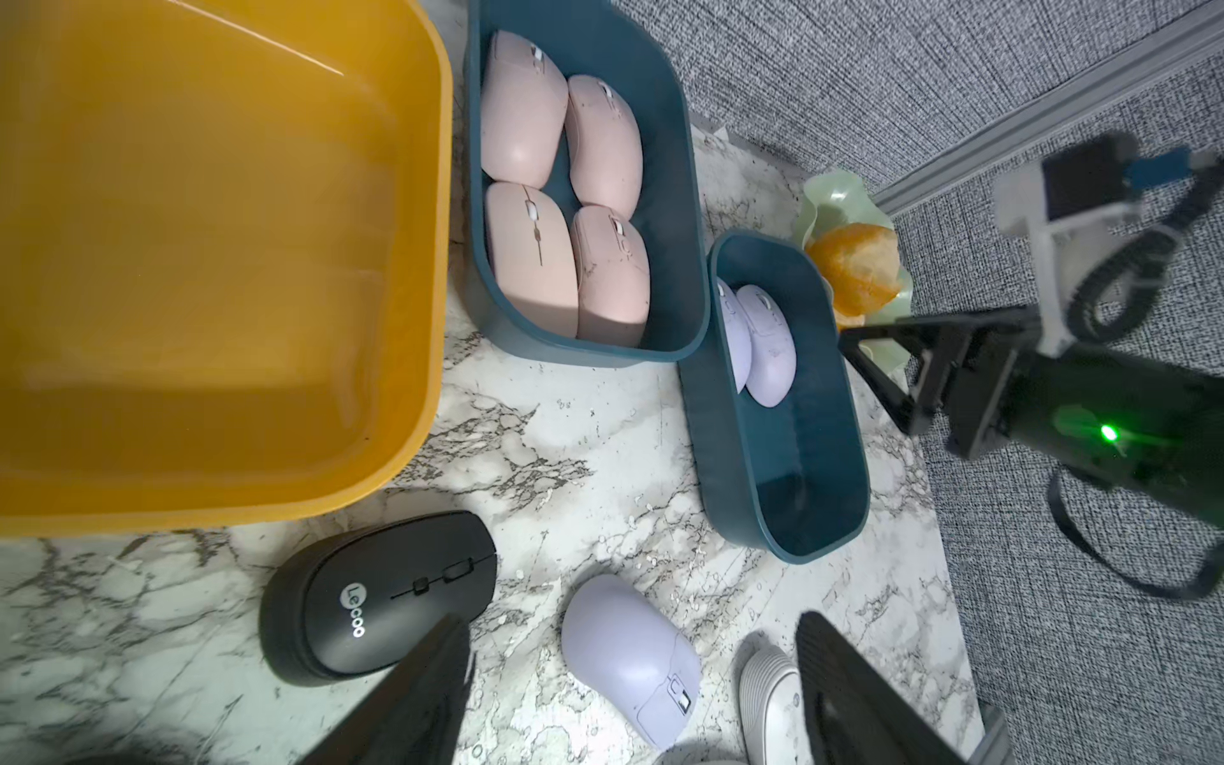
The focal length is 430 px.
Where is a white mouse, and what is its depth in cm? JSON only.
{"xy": [771, 375], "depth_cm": 37.0}
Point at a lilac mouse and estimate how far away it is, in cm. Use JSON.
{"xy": [626, 651], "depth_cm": 24.1}
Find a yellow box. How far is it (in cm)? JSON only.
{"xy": [227, 139], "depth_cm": 20.3}
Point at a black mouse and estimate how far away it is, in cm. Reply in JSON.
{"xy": [359, 596], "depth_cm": 17.8}
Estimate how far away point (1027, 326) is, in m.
0.206
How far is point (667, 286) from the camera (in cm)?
31.3
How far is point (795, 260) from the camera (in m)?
0.380
